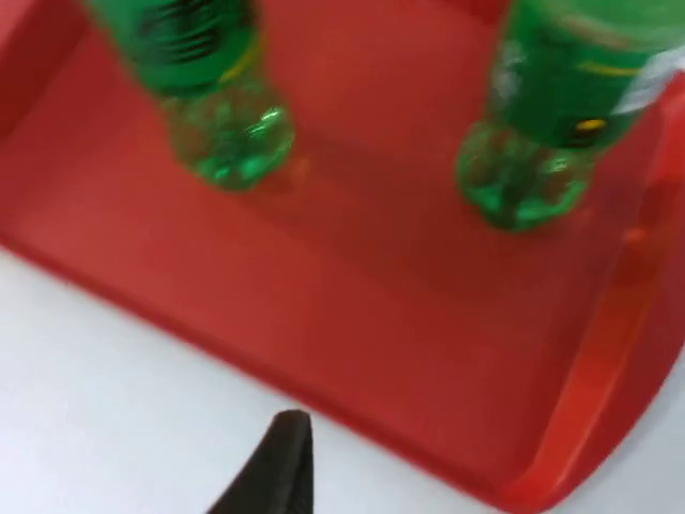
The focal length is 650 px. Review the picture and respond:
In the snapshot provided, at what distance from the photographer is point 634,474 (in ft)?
1.000

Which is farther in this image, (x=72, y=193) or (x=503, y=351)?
(x=72, y=193)

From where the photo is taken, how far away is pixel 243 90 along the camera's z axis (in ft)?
0.901

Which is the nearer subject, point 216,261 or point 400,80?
point 216,261

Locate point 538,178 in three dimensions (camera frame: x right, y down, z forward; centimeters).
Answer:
(8.9, -4.4, 29.5)

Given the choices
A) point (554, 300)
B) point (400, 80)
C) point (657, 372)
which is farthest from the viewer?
point (400, 80)

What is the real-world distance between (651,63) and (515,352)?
0.158 metres

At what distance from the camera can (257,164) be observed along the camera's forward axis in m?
0.323

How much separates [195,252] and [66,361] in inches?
3.22

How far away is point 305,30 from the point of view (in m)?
0.373

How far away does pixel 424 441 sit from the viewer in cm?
30.5

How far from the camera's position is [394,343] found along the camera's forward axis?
1.051ft

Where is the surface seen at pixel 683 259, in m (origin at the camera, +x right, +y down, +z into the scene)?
(0.167, -0.008, 0.321)

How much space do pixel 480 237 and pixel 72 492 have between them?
0.232m

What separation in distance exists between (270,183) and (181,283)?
7.0 cm

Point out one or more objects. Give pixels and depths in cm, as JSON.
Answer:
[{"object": "tray floor", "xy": [353, 311], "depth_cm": 32.5}]

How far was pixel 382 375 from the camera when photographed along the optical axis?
12.42 inches

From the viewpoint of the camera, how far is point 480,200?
1.067 ft
